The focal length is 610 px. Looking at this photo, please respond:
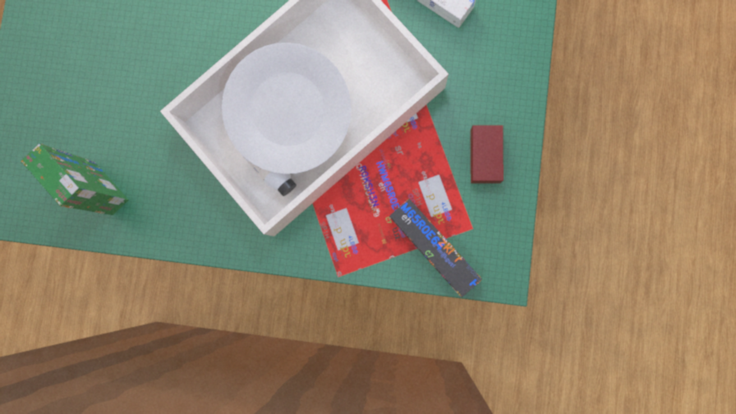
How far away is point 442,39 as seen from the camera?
1031 millimetres

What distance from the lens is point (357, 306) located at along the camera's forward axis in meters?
1.935

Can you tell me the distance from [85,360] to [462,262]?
0.833m

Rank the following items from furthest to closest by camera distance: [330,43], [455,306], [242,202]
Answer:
[455,306] → [330,43] → [242,202]

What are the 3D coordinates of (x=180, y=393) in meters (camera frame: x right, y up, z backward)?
(-0.338, -0.335, -1.095)

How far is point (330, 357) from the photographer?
1680 mm

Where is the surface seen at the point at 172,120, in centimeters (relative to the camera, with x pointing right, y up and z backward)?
(-31.2, 13.8, -96.7)

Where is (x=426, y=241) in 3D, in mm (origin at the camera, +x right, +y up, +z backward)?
(93, -55, -963)

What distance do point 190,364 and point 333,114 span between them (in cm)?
72.2

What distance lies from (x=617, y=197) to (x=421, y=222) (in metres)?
1.185

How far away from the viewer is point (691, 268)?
6.189 feet

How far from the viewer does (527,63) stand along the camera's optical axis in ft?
3.343

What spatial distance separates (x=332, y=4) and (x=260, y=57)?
182 mm

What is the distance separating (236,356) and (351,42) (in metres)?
0.866

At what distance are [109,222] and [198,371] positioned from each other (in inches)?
16.59

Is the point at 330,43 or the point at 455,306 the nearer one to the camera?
the point at 330,43

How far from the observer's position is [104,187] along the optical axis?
3.206ft

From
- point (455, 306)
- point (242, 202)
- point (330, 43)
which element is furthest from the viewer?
point (455, 306)

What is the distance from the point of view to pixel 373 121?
1022 mm

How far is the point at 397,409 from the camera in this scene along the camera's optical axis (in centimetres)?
117.3

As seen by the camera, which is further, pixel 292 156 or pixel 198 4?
pixel 198 4

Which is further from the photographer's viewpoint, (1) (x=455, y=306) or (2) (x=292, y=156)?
(1) (x=455, y=306)

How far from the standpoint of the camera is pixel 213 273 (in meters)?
1.972
